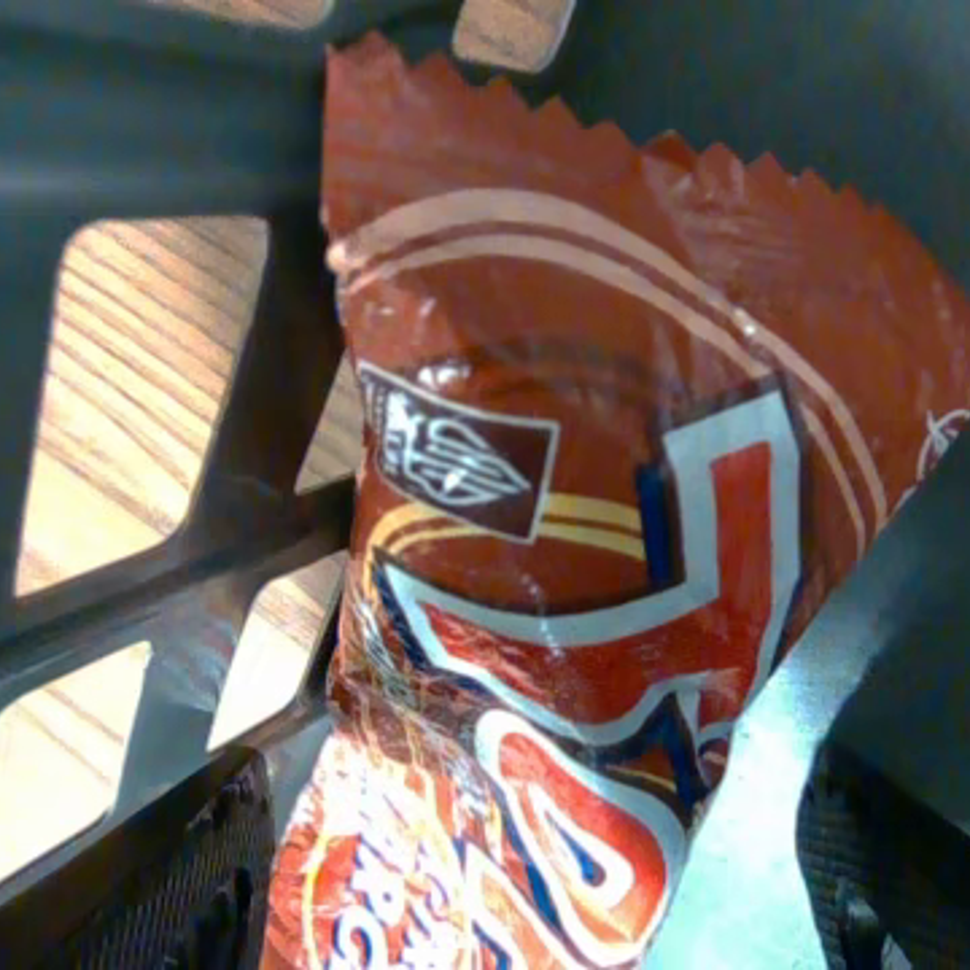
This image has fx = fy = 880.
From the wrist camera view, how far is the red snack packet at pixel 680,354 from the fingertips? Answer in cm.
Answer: 6.1
